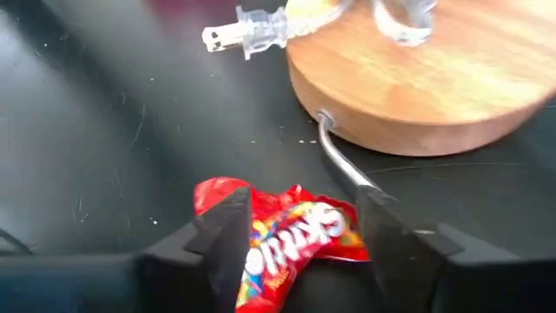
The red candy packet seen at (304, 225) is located 0.012 m from the end effector's fingertips.
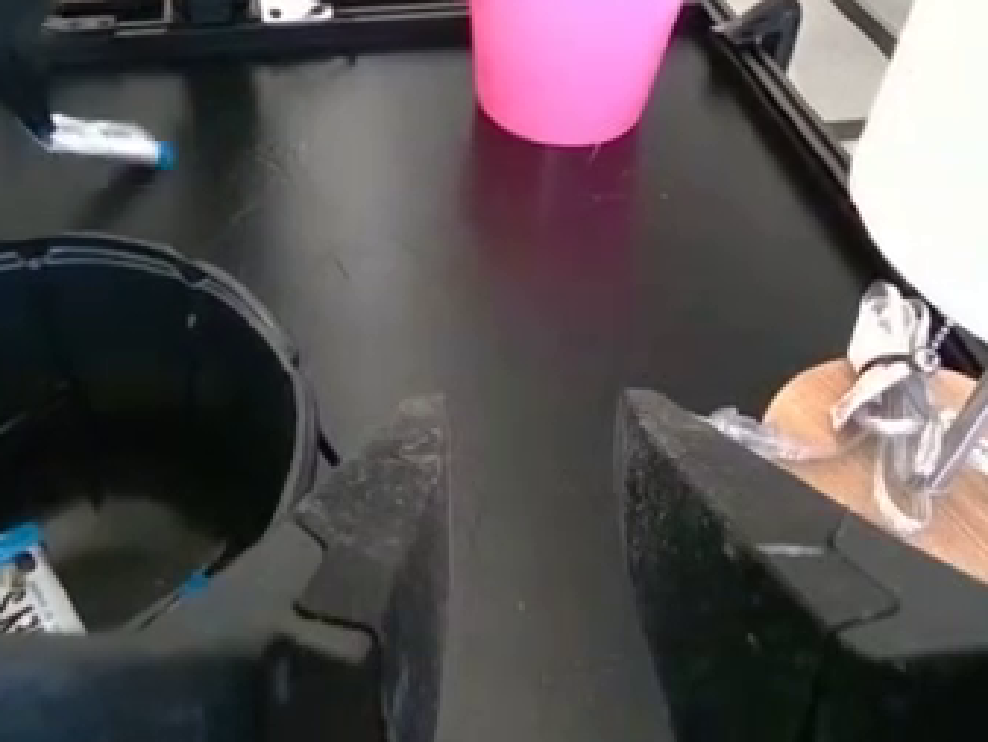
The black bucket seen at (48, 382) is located 0.295 m from the end effector's fingertips.
